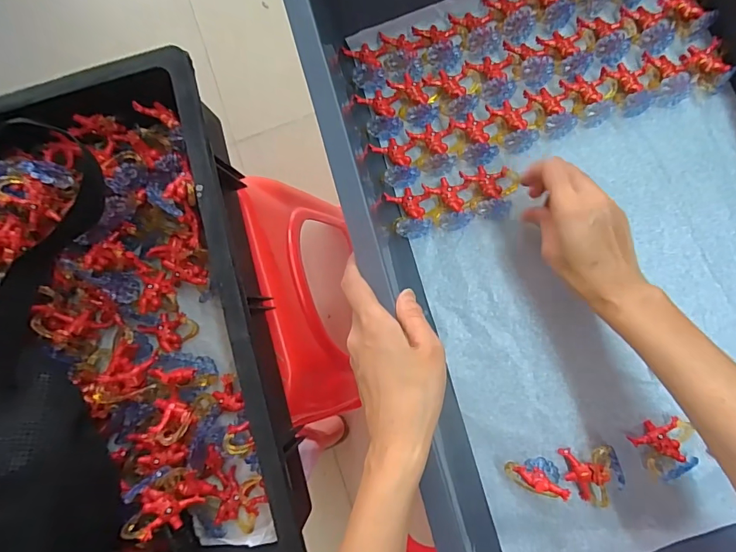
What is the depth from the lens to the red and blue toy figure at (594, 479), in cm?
39.7
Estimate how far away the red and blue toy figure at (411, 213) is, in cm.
42.6
